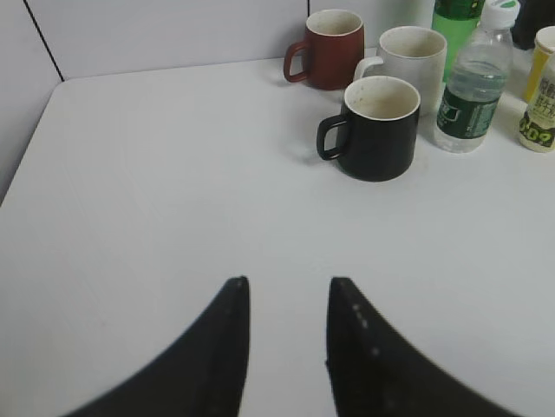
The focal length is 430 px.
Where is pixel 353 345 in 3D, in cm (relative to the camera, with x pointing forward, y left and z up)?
(8.7, -1.5, -3.1)

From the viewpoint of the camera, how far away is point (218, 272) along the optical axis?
0.418 meters

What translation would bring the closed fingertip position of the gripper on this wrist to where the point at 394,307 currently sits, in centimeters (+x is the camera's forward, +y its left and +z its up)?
(26.3, -10.1, -6.7)

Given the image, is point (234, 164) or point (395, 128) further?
point (234, 164)

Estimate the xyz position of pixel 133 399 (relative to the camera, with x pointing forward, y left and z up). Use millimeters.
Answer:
(63, 21, -30)

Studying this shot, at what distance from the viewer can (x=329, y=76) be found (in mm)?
600

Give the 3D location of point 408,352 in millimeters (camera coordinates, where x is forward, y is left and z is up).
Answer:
(81, -25, -30)

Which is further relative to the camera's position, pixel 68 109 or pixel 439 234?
pixel 68 109

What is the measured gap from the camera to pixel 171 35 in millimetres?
648

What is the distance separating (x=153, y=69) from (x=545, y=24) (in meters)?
0.601

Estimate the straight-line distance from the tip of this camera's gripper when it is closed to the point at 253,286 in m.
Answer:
0.291

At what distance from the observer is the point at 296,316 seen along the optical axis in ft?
1.254

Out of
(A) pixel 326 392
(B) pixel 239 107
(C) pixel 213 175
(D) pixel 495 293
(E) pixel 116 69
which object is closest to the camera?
(A) pixel 326 392

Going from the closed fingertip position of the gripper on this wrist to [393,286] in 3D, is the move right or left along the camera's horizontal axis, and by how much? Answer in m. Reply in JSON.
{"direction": "right", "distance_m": 0.105}

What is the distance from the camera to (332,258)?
0.422 metres

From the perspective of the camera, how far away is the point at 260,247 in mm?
436

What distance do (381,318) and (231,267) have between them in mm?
337

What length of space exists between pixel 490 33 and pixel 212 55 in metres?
0.407

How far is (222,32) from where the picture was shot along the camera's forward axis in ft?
2.145

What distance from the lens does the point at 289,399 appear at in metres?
0.336

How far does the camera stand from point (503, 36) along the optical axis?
0.427m

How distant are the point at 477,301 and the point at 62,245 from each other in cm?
41.2

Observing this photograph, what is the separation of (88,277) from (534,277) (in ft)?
1.390

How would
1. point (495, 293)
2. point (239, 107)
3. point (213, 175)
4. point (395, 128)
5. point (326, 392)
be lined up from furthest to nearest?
point (239, 107) > point (213, 175) > point (395, 128) > point (495, 293) > point (326, 392)

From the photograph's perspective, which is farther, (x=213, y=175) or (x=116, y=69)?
(x=116, y=69)

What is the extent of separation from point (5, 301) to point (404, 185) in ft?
1.390

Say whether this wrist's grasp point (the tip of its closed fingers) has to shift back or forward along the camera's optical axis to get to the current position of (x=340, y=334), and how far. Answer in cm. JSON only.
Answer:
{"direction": "back", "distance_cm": 2.1}
